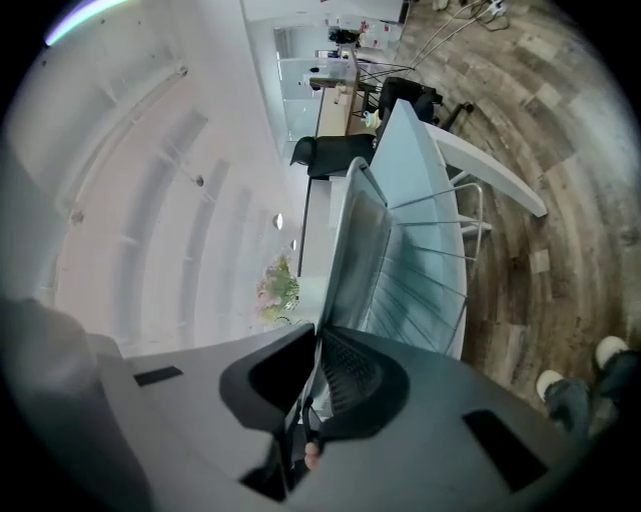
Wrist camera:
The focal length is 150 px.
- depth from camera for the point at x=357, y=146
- about 0.903 metres
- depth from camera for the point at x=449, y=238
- about 0.132 metres
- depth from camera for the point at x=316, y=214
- about 1.011 metres
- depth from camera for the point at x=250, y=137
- about 2.628 metres
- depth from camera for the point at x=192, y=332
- about 2.456 metres
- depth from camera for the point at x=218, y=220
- about 3.279 metres
